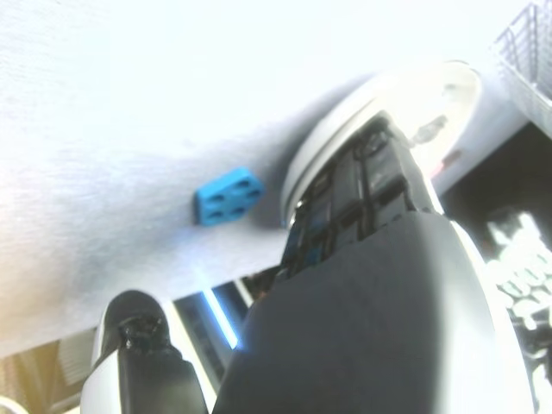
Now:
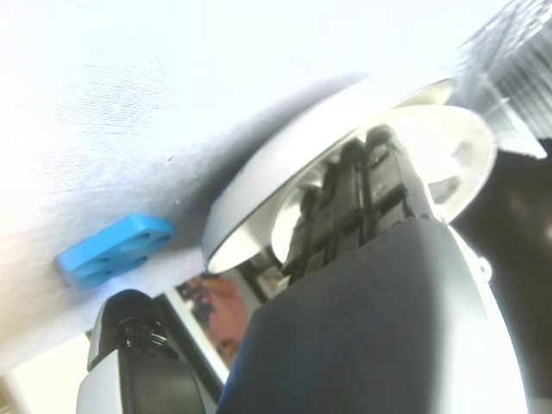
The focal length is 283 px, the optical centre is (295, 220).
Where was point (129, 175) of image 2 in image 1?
[244, 131]
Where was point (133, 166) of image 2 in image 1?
[247, 124]
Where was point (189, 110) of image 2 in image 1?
[280, 87]
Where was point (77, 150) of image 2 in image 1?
[224, 105]
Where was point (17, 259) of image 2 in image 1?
[179, 182]
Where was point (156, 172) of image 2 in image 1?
[258, 132]
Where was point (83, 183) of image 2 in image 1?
[222, 130]
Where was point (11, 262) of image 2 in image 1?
[176, 184]
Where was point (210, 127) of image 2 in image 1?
[290, 101]
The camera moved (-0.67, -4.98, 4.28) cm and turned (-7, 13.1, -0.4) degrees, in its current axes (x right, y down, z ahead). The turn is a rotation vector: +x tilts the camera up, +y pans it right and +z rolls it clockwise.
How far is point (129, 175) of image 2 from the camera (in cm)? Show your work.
Same point in image 1: (244, 131)
Lens distortion: small
Corrected for the turn = (244, 131) rotated by (7, -13.1, 0.4) degrees = (169, 82)
Shift in y = 82 - 175 = -93 px
Pixels from centre = 82 - 220 = -138 px
Depth = (focal length * move down - pixels from centre * move ahead) / shift = (283 * (-4.98) - (-138) * 4.28) / (-93) = (-1409.34 - (-590.64)) / (-93) = -818.7 / (-93) = 8.8 cm
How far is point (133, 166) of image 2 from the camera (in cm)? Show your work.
Same point in image 1: (247, 124)
Lens distortion: small
Corrected for the turn = (247, 124) rotated by (7, -13.1, 0.4) degrees = (173, 74)
Shift in y = 74 - 166 = -92 px
Pixels from centre = 74 - 220 = -146 px
Depth = (focal length * move down - pixels from centre * move ahead) / shift = (283 * (-4.98) - (-146) * 4.28) / (-92) = (-1409.34 - (-624.88)) / (-92) = -784.46 / (-92) = 8.5 cm
